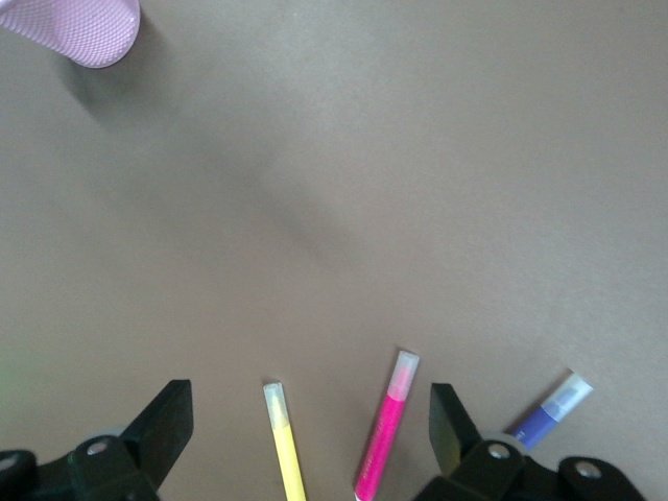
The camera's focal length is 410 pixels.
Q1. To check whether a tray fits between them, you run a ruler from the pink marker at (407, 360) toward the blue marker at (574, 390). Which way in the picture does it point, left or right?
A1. Right.

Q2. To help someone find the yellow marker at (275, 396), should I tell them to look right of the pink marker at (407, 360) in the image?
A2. No.

